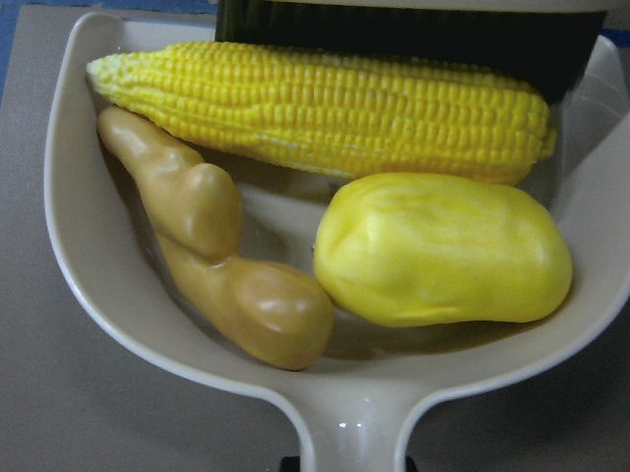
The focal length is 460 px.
What's the z-distance of the corn at pixel (325,109) from the camera in cm? Format: JSON
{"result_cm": 17.1}
Which is the far one, the point at (508,219) or the point at (624,97)? Format: JSON
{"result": "point at (624,97)"}
What depth would a depth sensor at the camera report for the point at (535,311) in cm? Format: JSON
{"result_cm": 15.9}
